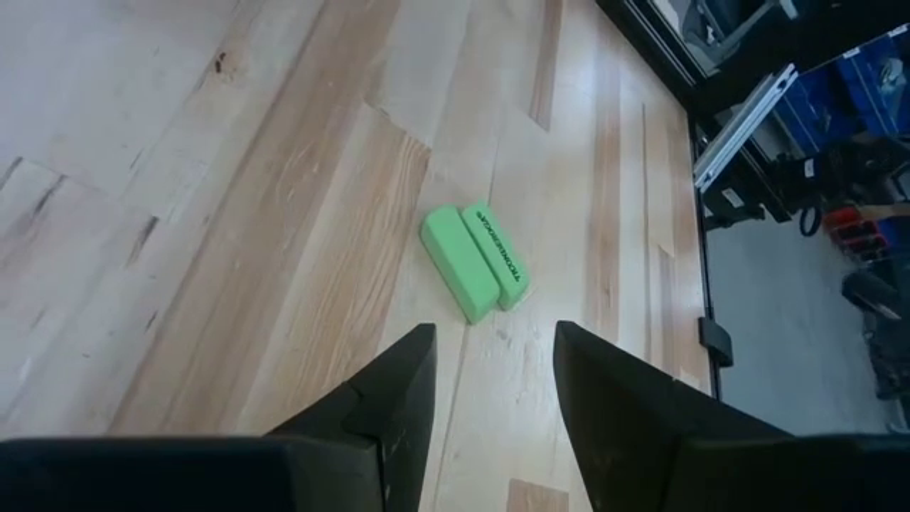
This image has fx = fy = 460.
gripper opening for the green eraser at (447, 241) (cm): 2.4
